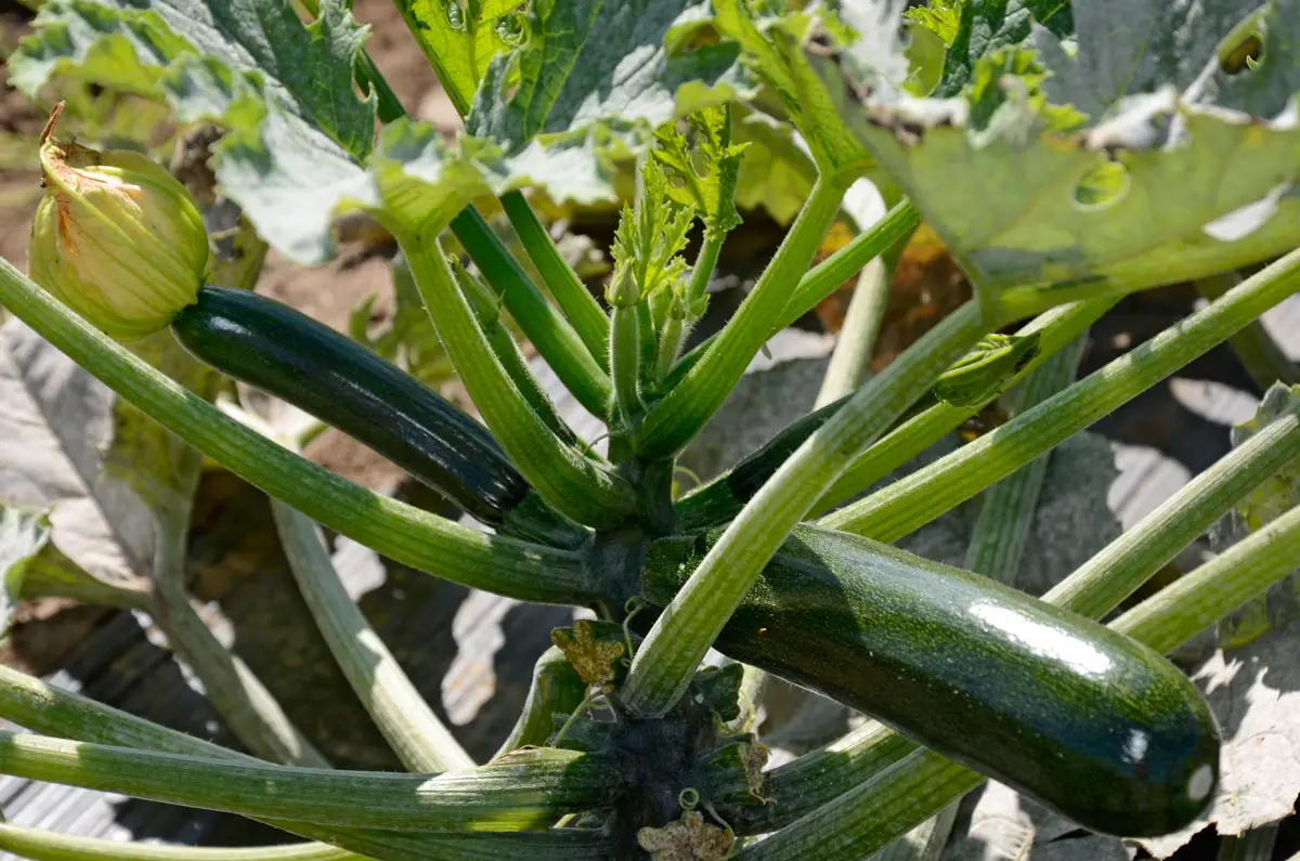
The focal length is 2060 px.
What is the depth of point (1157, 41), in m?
0.640
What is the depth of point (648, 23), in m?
0.637
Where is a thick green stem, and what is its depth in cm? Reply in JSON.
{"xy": [784, 512], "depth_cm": 58.7}
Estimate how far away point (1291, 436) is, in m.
0.670
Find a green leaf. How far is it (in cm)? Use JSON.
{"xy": [650, 238], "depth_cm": 66.6}
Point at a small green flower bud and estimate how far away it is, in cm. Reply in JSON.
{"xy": [116, 238], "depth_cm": 69.0}
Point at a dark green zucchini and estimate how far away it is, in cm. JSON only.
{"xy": [974, 675], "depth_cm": 61.6}
